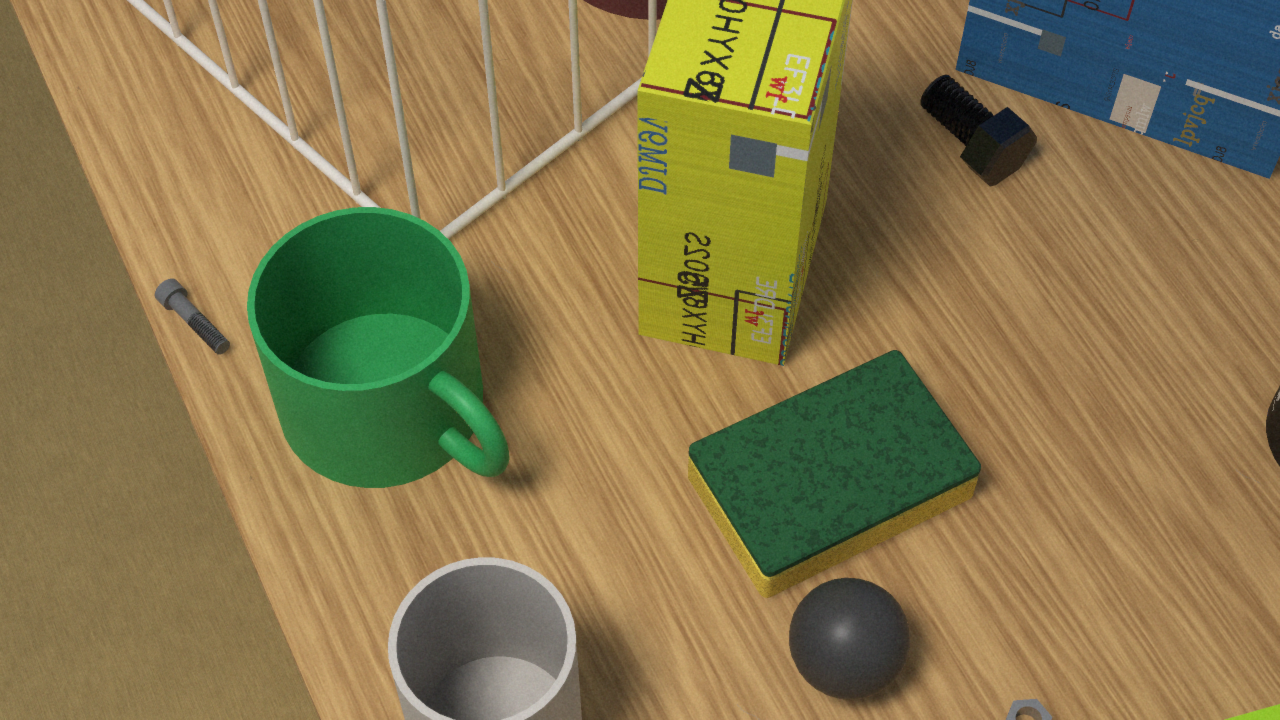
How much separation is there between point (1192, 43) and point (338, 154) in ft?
1.289

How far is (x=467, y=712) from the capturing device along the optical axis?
30.12 inches

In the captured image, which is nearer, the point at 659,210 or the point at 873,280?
the point at 659,210

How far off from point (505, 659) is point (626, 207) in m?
0.232

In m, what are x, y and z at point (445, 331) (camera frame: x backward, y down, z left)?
(-0.860, -0.013, 0.086)

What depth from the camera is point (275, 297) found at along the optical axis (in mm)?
808

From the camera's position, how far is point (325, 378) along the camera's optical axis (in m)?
0.847

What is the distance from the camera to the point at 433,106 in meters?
0.934

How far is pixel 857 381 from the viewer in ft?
2.691

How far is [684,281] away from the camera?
0.819 m

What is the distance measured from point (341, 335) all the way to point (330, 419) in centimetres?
8.9

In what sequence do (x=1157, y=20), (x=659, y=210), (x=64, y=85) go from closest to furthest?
(x=659, y=210) < (x=1157, y=20) < (x=64, y=85)

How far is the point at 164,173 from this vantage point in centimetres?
91.3

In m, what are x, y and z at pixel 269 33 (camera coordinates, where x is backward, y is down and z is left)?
(-0.852, -0.143, 0.162)

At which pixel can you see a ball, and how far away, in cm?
(849,638), 73.7 cm

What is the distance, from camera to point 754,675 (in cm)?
77.7

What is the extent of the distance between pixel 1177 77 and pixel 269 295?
417 mm

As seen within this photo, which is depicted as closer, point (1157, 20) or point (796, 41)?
point (796, 41)
